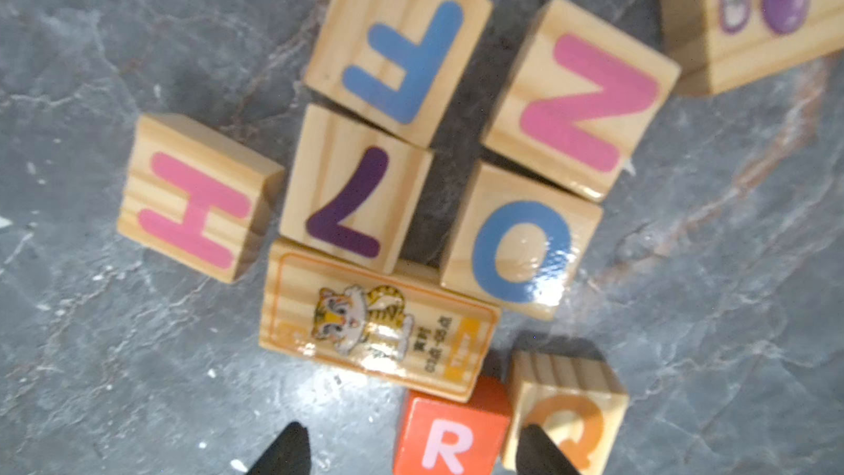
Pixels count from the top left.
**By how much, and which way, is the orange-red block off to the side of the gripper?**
right 0.9 cm

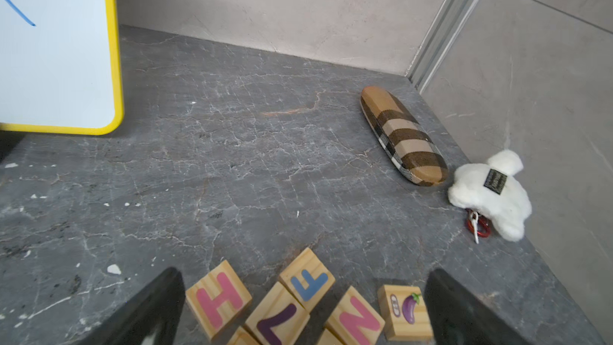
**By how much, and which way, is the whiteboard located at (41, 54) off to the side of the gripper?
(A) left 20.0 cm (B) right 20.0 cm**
(A) left 20.0 cm

